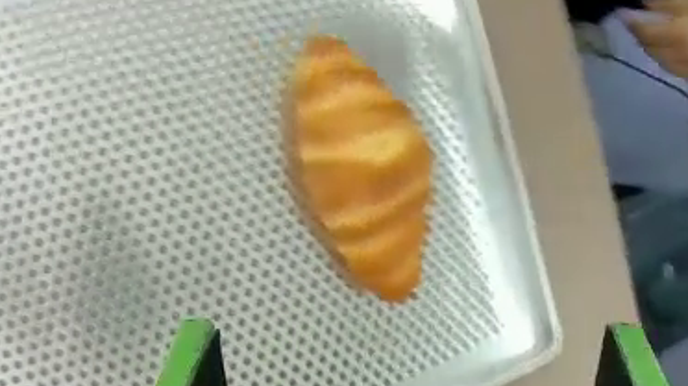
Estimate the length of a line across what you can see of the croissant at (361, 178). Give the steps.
Actual size ≈ 12.3 cm
Edges: (358, 58), (365, 289)
Apparent size = √((365 − 358)² + (289 − 58)²) = 231 px
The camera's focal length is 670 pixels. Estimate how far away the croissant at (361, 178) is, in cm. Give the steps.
Depth = focal length × actual size ÷ apparent size = 670 × 12.3 ÷ 231 = 35.7 cm
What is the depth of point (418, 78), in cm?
40.0
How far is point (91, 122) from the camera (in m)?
0.315
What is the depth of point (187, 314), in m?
0.329
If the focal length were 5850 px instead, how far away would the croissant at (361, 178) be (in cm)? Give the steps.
Depth = focal length × actual size ÷ apparent size = 5850 × 12.3 ÷ 231 = 311.5 cm
